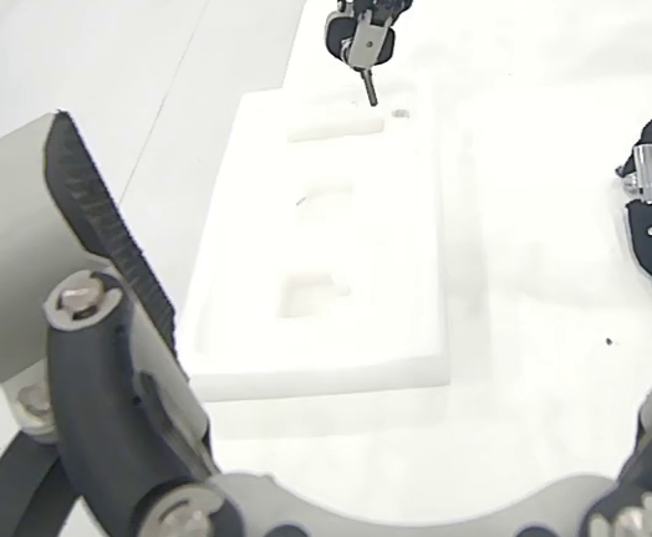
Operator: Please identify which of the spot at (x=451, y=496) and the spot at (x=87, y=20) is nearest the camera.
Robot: spot at (x=451, y=496)
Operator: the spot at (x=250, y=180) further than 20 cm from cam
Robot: yes
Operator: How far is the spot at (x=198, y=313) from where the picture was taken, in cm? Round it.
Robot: 48
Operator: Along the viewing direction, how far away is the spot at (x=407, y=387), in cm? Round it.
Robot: 44
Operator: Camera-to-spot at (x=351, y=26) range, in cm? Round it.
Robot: 45
